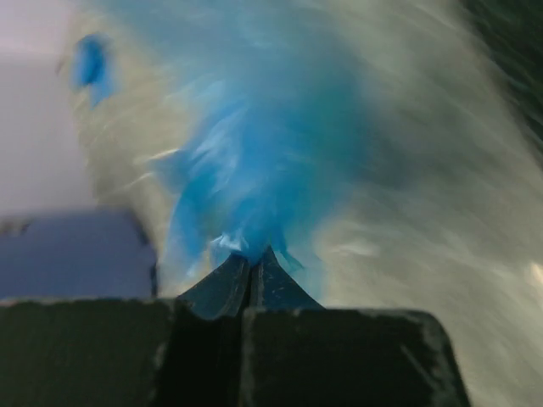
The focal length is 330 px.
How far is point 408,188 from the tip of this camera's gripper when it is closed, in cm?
11.5

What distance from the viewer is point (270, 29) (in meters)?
0.278

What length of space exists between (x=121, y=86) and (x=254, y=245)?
1.652 ft

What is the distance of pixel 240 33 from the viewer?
0.305m

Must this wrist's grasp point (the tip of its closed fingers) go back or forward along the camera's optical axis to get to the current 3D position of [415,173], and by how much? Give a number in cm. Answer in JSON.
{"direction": "forward", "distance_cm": 5.7}

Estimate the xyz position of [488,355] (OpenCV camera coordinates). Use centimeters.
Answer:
(12.5, 8.6, 18.9)

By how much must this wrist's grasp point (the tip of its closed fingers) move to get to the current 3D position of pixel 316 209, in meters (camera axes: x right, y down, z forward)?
(0.043, -0.015, 0.119)

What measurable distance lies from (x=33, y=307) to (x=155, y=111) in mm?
456

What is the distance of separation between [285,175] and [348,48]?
11.0cm

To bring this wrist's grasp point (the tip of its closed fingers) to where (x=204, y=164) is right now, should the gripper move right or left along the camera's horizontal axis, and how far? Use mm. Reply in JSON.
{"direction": "left", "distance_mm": 68}

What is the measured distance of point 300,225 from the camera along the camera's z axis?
0.283 metres

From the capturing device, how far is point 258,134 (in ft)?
1.008

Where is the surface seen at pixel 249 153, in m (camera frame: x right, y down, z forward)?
(-0.020, -0.050, 0.319)

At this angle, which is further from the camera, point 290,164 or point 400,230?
point 290,164

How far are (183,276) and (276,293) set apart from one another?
391mm

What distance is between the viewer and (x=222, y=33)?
0.324 metres

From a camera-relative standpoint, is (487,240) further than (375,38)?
No

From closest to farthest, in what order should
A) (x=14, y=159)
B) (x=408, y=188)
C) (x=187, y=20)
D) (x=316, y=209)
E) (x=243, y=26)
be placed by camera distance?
(x=408, y=188), (x=316, y=209), (x=243, y=26), (x=187, y=20), (x=14, y=159)

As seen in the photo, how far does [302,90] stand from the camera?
0.856 feet

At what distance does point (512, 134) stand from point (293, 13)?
0.588 feet

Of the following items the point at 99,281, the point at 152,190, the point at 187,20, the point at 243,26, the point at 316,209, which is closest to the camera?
the point at 316,209

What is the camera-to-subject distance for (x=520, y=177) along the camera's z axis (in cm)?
16.7

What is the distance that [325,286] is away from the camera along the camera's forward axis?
27.0cm

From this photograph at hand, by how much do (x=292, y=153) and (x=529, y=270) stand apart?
0.178 metres

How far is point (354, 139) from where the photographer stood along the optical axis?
234 millimetres

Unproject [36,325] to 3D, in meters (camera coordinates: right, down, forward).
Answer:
(-0.023, 0.012, 0.033)

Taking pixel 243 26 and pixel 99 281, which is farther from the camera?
pixel 99 281
